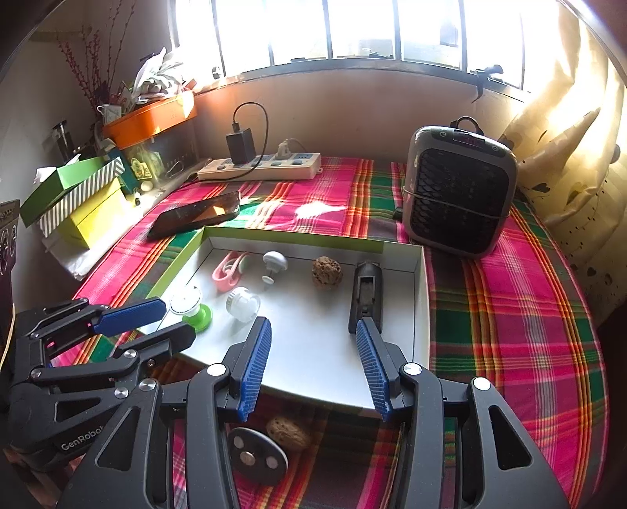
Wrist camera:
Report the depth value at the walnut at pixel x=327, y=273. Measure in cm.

21 centimetres

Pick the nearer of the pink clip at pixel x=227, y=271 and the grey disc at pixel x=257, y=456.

the grey disc

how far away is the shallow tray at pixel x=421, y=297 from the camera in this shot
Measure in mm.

181 millimetres

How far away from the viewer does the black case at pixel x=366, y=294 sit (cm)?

19 centimetres

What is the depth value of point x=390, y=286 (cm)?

22 centimetres

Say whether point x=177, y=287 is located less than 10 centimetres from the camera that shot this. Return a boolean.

false

